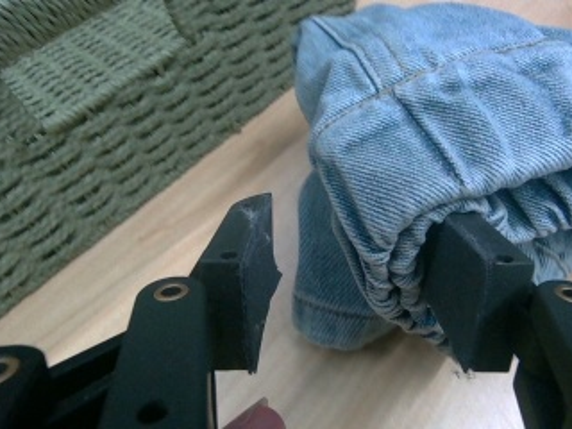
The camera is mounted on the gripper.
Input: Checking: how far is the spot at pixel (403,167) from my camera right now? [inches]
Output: The camera is 3.5 inches from the spot at pixel (403,167).
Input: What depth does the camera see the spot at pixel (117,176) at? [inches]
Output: Approximately 8.6 inches.
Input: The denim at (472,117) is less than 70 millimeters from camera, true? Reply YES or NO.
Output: NO
